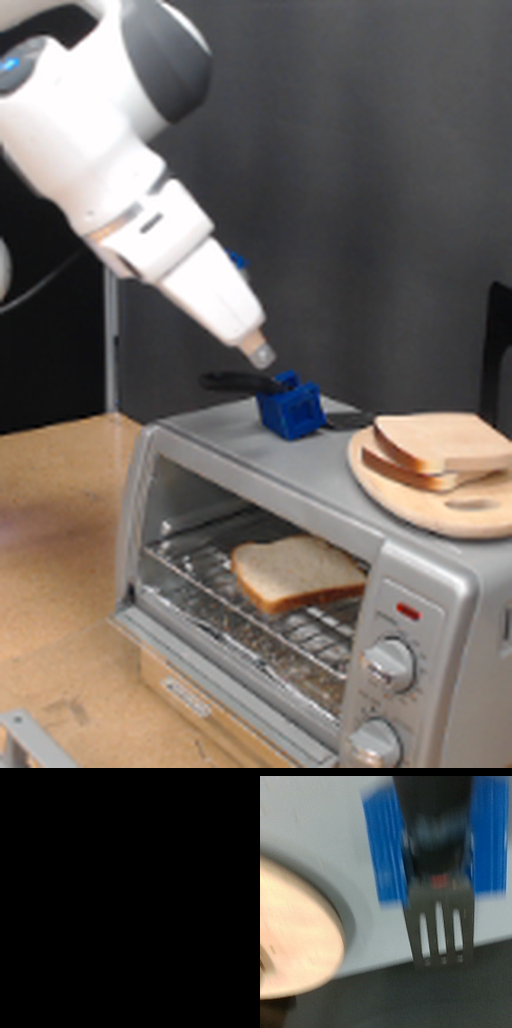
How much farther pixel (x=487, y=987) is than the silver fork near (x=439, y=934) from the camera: 0.144 m.
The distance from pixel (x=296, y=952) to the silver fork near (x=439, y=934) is 0.092 m.
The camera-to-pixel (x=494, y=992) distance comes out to 0.352 m.
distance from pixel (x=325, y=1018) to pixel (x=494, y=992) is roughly 0.211 m
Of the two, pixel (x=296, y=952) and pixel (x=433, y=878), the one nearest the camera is pixel (x=433, y=878).
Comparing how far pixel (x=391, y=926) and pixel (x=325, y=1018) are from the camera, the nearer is pixel (x=391, y=926).
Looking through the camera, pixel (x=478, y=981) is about 0.366 m away.
